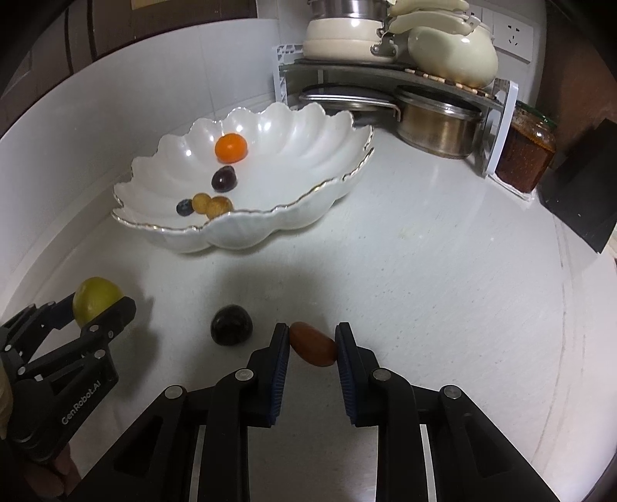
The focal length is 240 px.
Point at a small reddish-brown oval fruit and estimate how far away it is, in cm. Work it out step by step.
Location: (316, 347)
Edges: (303, 359), (320, 331)
Span in the image = √((320 - 303)² + (359 - 331)²) = 33 px
True span ≈ 1.6 cm
Depth = focal length · true span / span in the image = 240 · 1.6 / 33 = 11.6 cm
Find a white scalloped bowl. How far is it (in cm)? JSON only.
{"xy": [305, 159], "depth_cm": 28.3}
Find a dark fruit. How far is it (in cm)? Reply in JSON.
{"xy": [232, 324], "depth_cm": 13.9}
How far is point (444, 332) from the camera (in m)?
0.15
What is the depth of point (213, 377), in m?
0.14
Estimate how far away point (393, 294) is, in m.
0.17
